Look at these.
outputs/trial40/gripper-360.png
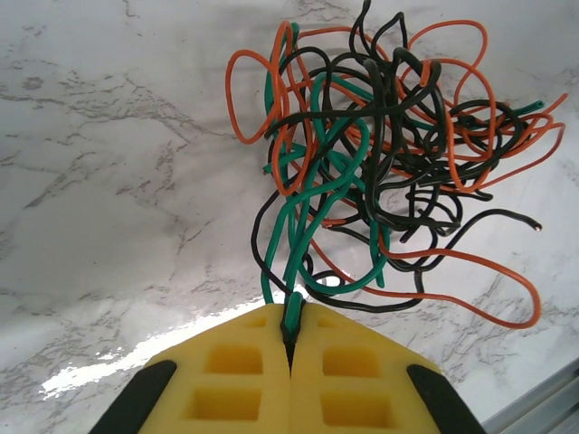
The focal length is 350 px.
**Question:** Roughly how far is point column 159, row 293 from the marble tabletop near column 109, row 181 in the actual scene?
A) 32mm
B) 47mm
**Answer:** B

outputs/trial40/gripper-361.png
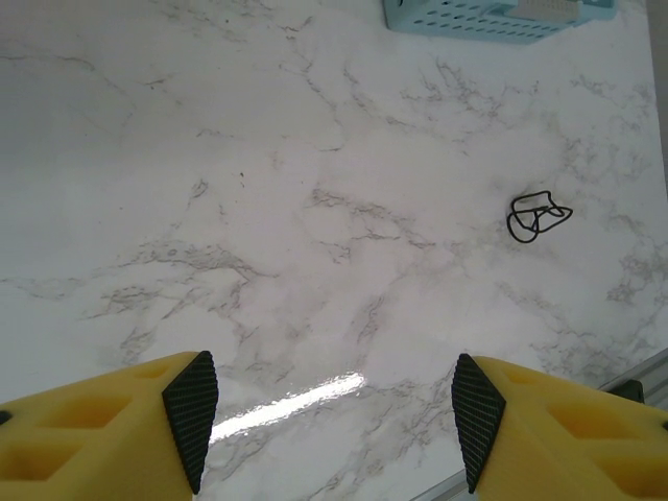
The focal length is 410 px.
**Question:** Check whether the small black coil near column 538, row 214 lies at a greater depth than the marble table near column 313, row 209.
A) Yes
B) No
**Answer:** A

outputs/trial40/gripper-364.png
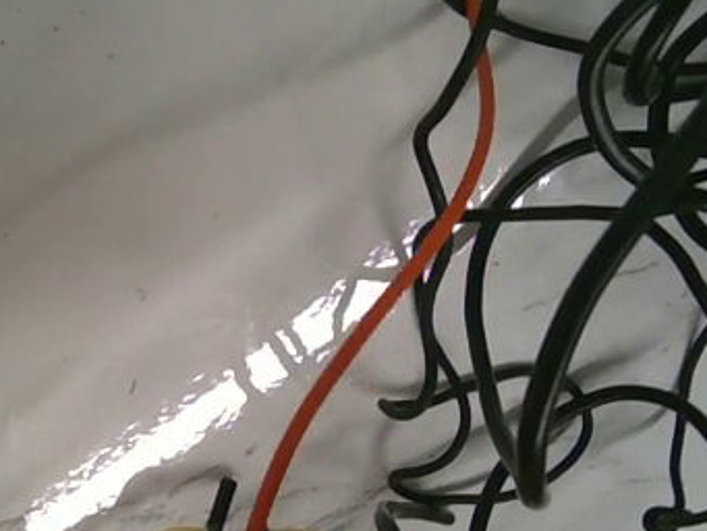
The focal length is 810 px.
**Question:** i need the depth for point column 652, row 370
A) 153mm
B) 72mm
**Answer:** A

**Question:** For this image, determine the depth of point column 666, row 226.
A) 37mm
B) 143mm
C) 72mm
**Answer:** B

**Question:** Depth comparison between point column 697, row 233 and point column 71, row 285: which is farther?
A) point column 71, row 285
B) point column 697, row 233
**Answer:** B

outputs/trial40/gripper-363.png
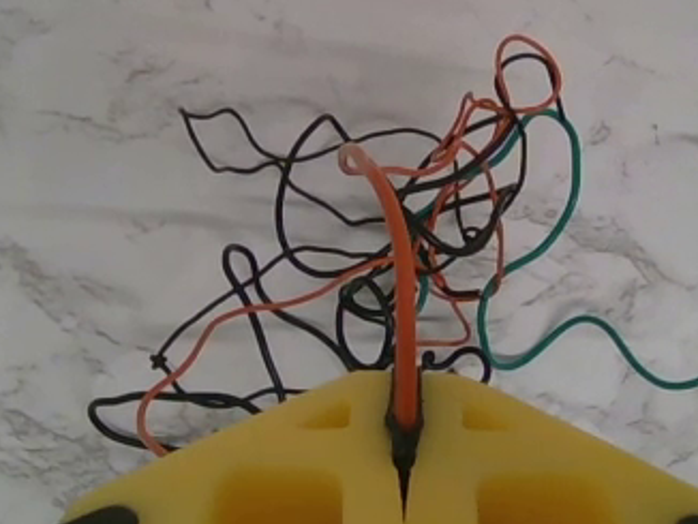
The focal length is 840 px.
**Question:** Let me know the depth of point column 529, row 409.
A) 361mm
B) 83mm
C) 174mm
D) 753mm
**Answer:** B

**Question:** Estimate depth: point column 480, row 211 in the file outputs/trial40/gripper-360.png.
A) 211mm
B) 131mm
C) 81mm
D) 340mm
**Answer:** A

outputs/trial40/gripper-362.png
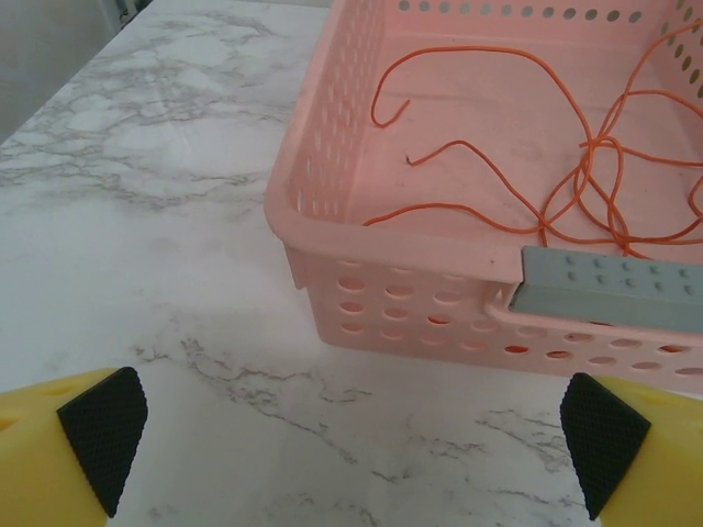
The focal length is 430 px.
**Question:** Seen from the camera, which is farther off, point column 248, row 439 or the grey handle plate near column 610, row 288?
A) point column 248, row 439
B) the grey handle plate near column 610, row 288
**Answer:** A

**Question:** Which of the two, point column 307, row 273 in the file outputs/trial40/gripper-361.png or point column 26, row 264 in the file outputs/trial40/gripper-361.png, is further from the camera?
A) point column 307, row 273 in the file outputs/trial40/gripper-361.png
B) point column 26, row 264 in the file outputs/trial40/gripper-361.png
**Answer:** A

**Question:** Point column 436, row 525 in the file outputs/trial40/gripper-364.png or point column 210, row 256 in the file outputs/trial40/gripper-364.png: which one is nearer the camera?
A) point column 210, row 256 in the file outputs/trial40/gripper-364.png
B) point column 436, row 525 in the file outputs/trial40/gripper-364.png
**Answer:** A

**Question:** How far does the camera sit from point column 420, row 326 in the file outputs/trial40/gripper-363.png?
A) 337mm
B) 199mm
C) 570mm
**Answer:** A

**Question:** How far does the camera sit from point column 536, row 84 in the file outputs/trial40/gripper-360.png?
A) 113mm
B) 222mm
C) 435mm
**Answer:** B

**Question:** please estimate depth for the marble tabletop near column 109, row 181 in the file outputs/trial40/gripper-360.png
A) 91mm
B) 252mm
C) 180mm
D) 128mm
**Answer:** D

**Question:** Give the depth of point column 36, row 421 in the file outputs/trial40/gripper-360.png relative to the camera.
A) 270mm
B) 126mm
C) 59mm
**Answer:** B

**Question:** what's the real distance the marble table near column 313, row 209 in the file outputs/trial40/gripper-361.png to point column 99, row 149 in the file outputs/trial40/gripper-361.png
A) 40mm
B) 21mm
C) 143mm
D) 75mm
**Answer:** C

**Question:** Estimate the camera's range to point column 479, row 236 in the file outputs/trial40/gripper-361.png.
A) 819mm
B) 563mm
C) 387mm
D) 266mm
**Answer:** C

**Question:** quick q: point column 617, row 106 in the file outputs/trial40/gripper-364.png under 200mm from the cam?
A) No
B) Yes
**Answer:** B

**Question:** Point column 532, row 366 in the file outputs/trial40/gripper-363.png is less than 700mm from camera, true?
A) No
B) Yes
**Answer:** B

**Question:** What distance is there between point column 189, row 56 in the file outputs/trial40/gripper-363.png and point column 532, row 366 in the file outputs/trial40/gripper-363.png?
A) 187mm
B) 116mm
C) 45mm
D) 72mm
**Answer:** A

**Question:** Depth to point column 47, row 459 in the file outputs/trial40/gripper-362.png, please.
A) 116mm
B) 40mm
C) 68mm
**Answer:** C

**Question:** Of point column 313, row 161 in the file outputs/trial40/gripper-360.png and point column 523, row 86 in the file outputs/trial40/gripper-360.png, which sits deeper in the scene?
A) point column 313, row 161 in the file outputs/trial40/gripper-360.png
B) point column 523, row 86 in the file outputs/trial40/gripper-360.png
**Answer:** B

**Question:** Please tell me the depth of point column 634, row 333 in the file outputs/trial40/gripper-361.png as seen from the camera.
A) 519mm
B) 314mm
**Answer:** A

